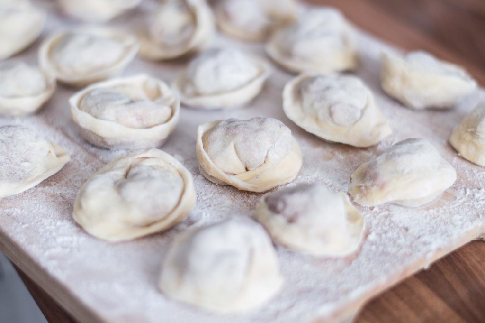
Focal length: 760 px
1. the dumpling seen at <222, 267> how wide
~1.5 inches
